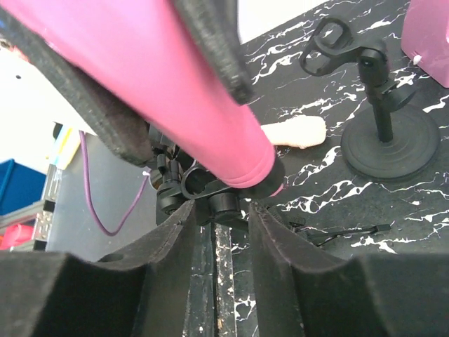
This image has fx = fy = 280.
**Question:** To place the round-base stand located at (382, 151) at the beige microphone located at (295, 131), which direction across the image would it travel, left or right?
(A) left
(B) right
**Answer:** (A)

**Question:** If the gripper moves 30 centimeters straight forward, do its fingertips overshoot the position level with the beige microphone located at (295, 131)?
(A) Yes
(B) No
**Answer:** (A)

